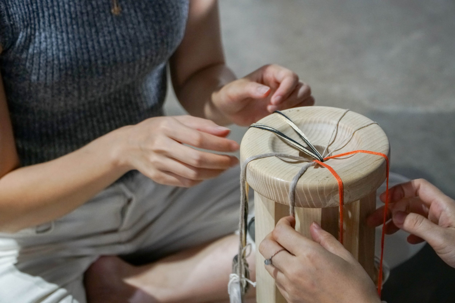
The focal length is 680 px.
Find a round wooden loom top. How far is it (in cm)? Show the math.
Location: (316, 176)
Edge pixels: (241, 159), (387, 155)
Size in the image = sqrt((387 - 241)^2 + (159 - 155)^2) = 146 px
Actual size ≈ 20.0 cm
Depth = focal length * actual size / size in the image = 680 * 20.0 / 146 = 93.2 cm
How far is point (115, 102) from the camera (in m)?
1.29
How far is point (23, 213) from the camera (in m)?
1.13
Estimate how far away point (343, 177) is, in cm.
89.0
